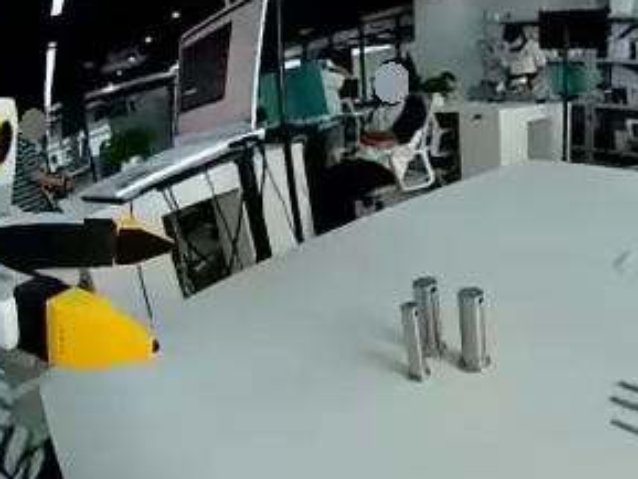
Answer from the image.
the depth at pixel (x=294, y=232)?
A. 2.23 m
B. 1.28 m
A
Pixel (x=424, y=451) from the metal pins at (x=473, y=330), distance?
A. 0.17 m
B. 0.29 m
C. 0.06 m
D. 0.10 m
D
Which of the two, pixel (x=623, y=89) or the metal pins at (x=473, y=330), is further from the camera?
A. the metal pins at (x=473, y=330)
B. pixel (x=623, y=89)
B
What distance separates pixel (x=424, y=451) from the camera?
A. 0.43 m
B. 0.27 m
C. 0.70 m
B
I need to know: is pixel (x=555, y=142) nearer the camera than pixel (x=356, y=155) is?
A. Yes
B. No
B
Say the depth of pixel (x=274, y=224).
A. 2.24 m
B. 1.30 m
A
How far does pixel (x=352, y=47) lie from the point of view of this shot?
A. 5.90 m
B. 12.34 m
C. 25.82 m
A
